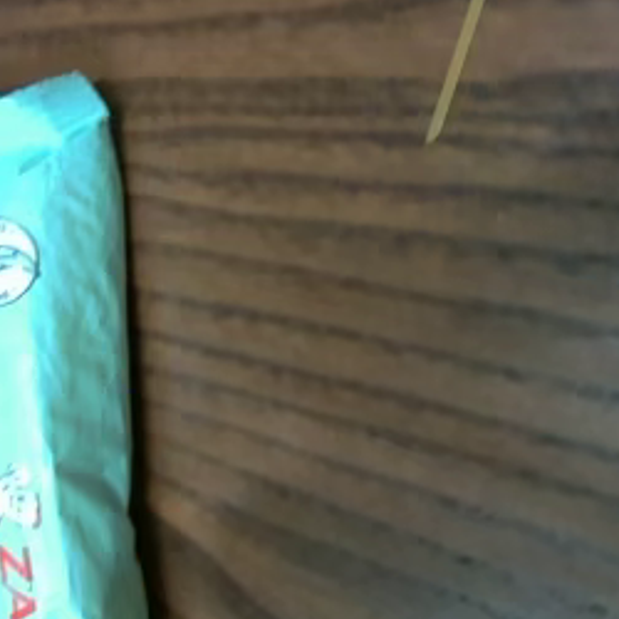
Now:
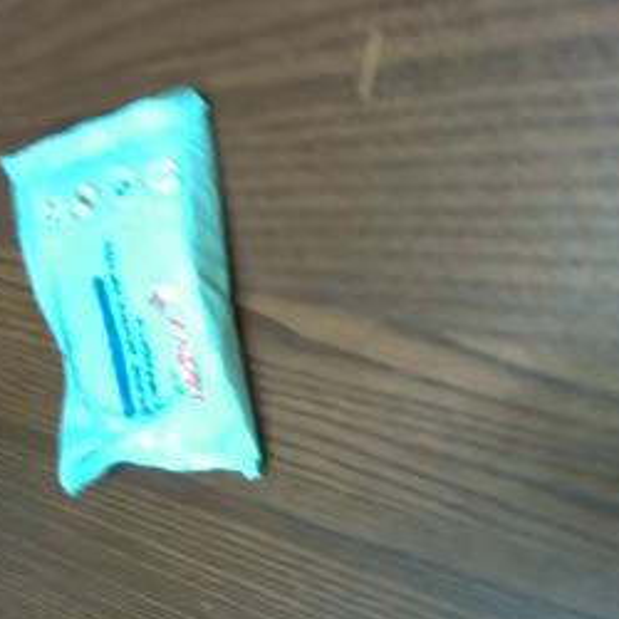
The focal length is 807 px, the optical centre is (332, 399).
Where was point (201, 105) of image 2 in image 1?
[97, 110]
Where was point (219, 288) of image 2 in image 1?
[104, 490]
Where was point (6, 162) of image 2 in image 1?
out of view
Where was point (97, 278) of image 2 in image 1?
out of view
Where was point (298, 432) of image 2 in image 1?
out of view
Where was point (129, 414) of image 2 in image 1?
out of view
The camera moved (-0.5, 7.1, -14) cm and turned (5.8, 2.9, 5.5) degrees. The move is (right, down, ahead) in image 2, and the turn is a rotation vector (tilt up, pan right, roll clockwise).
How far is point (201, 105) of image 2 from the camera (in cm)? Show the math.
Match in image 1: (97, 110)
Lens distortion: small
Without the rotation = (97, 110) rotated by (-5.8, -2.9, -5.5) degrees = (37, 220)
Disparity in x = 37 - 201 = -164 px
Pixels from centre = 37 - 332 = -295 px
Depth = (focal length × move right - pixels from centre × move ahead) / disparity = (807 × (-0.5) - (-295) × (-14)) / (-164) = (-403.5 - 4130) / (-164) = -4533.5 / (-164) = 27.6 cm
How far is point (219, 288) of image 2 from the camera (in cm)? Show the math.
Match in image 1: (104, 490)
Lens distortion: small
Without the rotation = (104, 490) rotated by (-5.8, -2.9, -5.5) degrees = (69, 600)
Disparity in y = 600 - 288 = 312 px
Pixels from centre = 600 - 399 = 201 px
Depth = (focal length × move down - pixels from centre × move ahead) / disparity = (807 × 7.1 - 201 × (-14)) / 312 = (5729.7 - (-2814)) / 312 = 8543.7 / 312 = 27.4 cm
